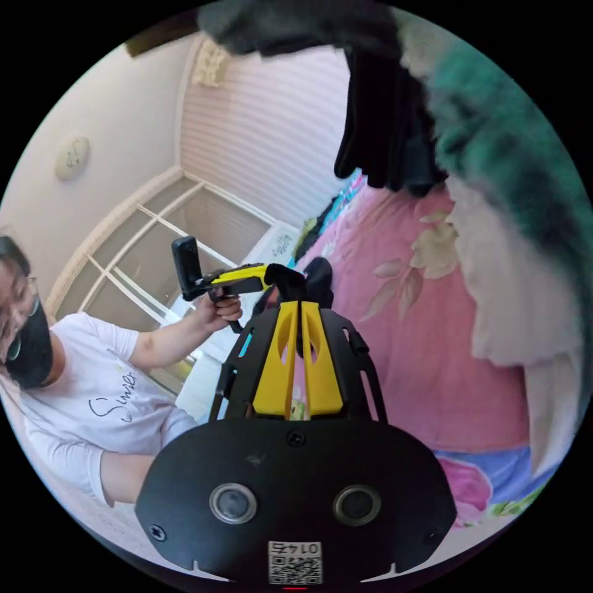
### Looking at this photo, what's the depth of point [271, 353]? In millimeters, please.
around 81 millimeters

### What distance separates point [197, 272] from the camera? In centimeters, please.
around 27.5 centimeters

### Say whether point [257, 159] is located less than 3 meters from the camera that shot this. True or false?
true

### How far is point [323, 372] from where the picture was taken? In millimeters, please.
around 72 millimeters

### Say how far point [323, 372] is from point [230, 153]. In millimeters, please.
around 2479 millimeters

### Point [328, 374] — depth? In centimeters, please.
around 7.1 centimeters

